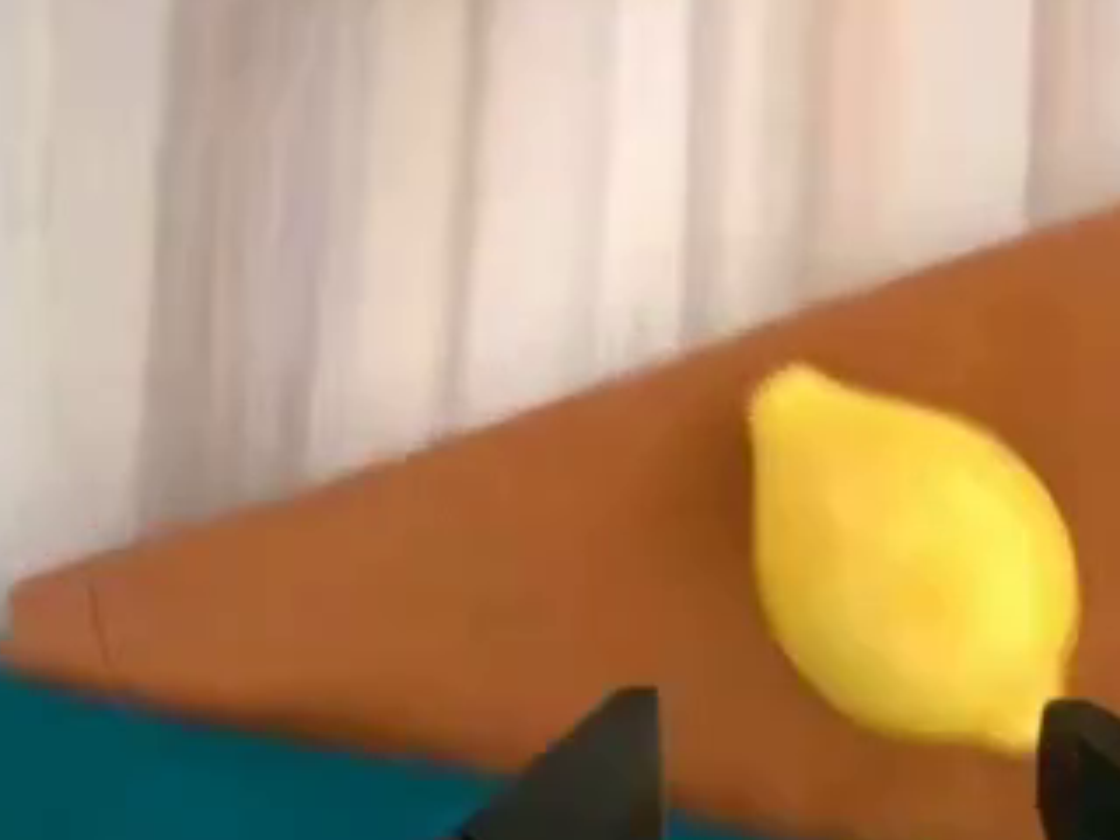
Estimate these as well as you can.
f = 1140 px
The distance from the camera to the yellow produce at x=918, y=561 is 6.2in.
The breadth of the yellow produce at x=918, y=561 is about 1.9in.
